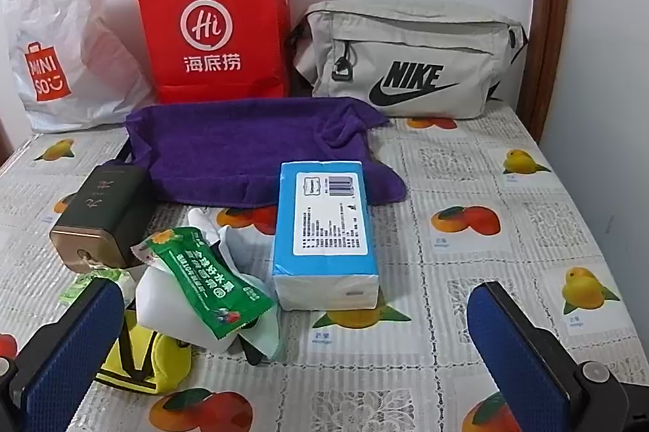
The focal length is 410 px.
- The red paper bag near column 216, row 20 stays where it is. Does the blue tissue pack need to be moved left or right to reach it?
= left
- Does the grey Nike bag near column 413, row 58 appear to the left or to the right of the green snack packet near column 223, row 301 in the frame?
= right
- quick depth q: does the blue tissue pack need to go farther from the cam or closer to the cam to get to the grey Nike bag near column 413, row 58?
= farther
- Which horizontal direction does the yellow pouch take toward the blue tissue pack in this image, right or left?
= right
